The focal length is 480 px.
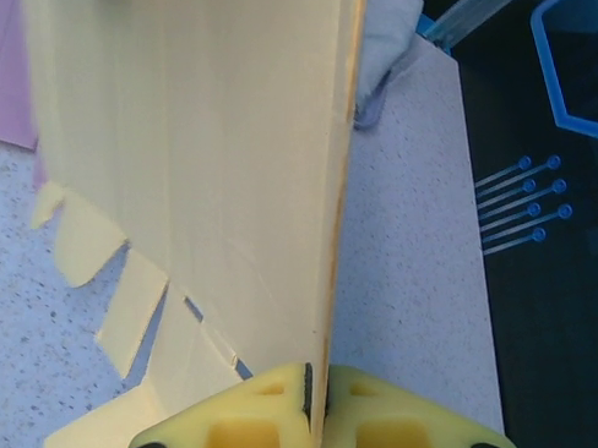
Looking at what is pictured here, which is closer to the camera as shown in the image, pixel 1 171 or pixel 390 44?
pixel 1 171

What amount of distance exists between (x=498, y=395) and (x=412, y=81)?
0.460 metres

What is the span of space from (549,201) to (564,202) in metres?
0.020

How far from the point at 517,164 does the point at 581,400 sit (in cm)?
31.7

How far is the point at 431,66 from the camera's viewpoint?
778 millimetres

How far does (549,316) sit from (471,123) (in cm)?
33.8

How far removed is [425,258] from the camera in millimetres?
601

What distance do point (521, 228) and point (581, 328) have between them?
0.153 meters

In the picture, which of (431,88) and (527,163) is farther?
(431,88)

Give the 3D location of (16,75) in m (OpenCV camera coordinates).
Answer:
(-0.226, -0.119, 0.384)

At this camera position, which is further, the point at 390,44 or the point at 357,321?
the point at 390,44

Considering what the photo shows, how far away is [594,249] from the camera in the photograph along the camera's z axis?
1.796ft

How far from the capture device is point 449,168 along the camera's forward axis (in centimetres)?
70.1

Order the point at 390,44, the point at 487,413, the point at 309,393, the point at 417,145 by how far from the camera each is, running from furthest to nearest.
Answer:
the point at 417,145
the point at 390,44
the point at 487,413
the point at 309,393

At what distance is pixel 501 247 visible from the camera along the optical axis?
2.142ft

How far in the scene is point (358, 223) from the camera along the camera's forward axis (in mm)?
555

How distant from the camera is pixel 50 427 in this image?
32.4cm

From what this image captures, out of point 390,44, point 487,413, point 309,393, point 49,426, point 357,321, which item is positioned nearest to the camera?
point 309,393

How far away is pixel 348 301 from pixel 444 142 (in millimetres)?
340

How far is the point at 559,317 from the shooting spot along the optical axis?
0.560 metres

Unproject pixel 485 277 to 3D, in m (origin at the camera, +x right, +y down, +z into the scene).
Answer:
(0.259, 0.074, 0.660)

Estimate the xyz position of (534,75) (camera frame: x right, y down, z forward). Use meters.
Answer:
(0.346, -0.219, 0.687)

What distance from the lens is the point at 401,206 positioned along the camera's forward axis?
60.8 cm
